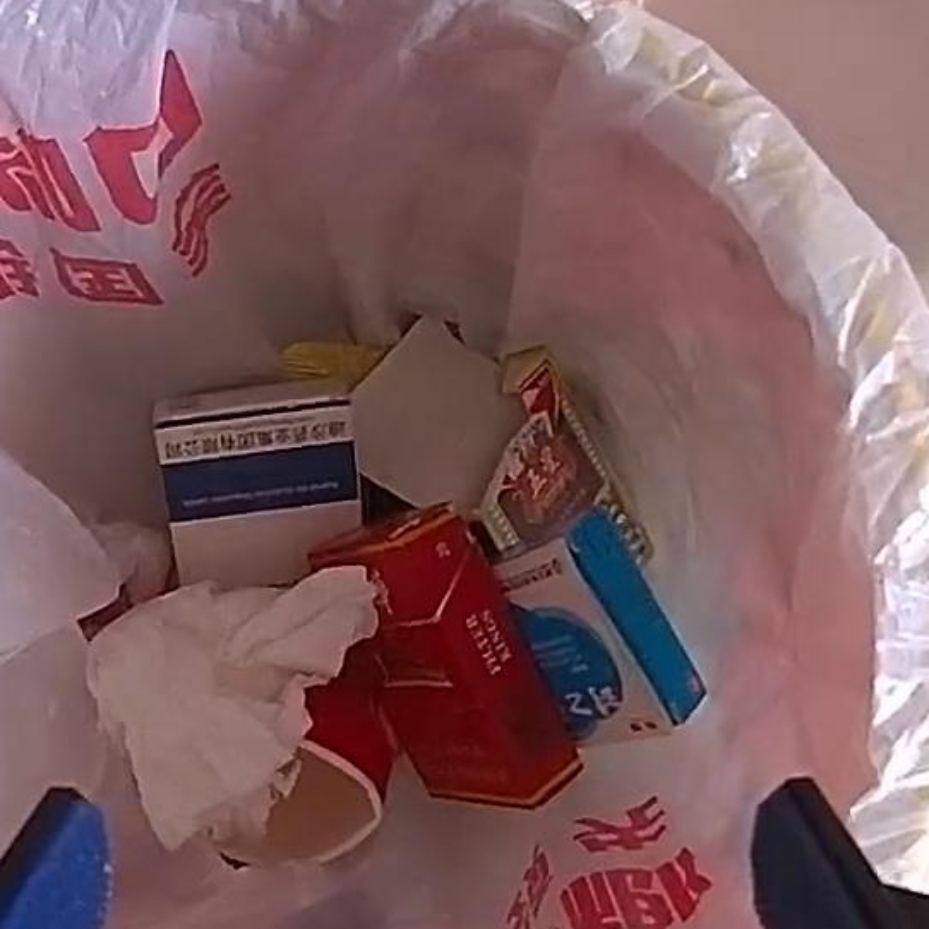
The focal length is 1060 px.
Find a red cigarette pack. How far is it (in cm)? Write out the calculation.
Pixel: (472, 713)
Opposite edges: (378, 525), (519, 807)
Size in pixels = √((519 − 378)² + (807 − 525)²) = 315 px
Actual size ≈ 8.8 cm
Depth = focal length × actual size / size in pixels = 1060 × 8.8 / 315 = 29.6 cm
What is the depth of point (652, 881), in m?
0.220
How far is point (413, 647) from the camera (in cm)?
29.0
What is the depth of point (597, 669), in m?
0.276
